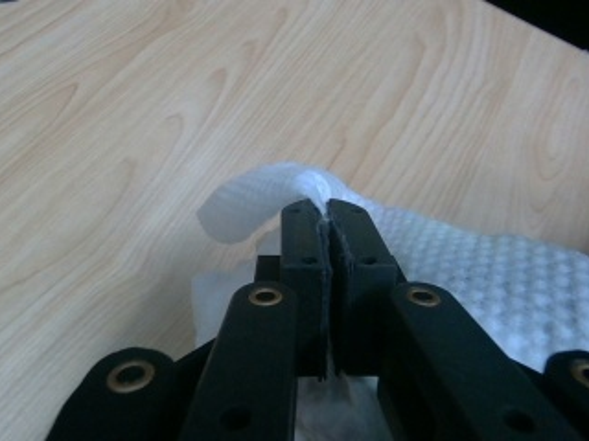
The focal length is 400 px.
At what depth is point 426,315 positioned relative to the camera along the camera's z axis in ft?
0.22

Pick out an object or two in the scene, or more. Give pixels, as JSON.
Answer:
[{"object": "white wipe", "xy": [538, 276]}]

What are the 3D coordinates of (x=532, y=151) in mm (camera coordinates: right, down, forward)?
(167, -49, 284)

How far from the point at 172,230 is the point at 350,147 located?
122 mm

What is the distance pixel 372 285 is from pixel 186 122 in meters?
0.20

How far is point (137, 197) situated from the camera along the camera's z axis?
212 mm

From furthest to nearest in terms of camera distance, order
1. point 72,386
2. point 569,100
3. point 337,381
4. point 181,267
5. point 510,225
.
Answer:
point 569,100 > point 510,225 > point 181,267 > point 72,386 > point 337,381

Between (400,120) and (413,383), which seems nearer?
(413,383)

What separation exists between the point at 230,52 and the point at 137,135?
0.09 meters

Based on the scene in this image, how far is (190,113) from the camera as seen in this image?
9.57 inches

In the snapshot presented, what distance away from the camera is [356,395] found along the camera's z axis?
0.08m

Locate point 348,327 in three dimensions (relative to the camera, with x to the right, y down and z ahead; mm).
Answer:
(11, 21, 79)

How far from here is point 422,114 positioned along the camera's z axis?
280 millimetres

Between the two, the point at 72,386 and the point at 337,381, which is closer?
the point at 337,381

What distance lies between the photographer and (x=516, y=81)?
31.6 centimetres

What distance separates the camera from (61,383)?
0.546 ft

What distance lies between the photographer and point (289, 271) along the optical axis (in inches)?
3.12

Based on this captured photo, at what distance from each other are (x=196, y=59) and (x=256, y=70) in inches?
1.61
